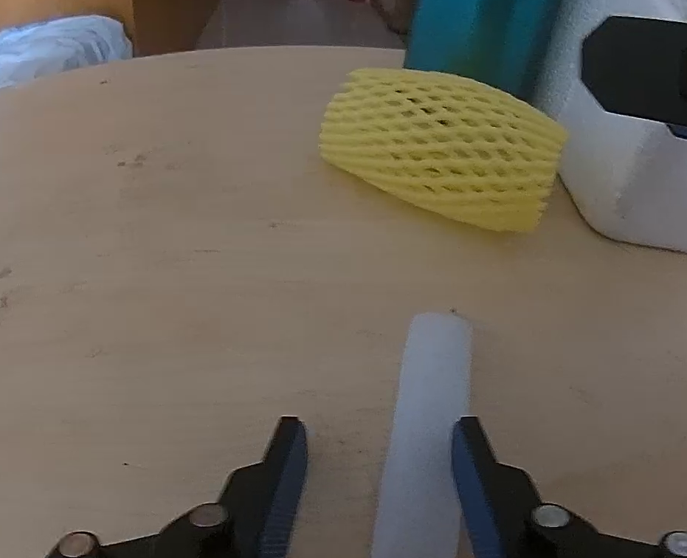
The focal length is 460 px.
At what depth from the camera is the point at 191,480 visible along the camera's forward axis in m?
0.113

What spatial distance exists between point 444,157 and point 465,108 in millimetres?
24

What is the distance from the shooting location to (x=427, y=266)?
0.577 feet

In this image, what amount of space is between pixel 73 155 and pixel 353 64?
8.12 inches

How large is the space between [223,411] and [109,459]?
0.127ft

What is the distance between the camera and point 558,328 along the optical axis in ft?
0.525

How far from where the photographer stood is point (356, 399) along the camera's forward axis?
0.135 metres

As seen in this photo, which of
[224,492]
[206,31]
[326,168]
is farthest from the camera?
[206,31]

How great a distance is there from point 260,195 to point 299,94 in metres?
0.111

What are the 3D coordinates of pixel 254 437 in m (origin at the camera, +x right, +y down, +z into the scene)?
(-0.026, 0.045, 0.124)

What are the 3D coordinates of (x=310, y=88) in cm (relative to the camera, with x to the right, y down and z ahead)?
(-2.3, -12.5, 27.9)

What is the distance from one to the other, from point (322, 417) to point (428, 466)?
1.34 inches

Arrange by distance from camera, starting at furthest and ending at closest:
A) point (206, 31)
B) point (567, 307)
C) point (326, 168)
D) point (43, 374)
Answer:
1. point (206, 31)
2. point (326, 168)
3. point (567, 307)
4. point (43, 374)

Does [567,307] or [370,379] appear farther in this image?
[567,307]

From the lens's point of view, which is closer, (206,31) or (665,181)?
(665,181)

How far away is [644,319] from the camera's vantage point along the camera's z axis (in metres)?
0.167

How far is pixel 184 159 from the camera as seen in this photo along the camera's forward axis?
0.706 ft

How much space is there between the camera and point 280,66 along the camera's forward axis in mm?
304

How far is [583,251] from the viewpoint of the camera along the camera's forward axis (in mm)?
193

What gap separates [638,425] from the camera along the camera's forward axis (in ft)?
0.431

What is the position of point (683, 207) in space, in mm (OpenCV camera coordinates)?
(168, -39, 178)

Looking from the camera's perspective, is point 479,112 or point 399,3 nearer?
point 479,112

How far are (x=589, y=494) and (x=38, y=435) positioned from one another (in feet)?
0.577
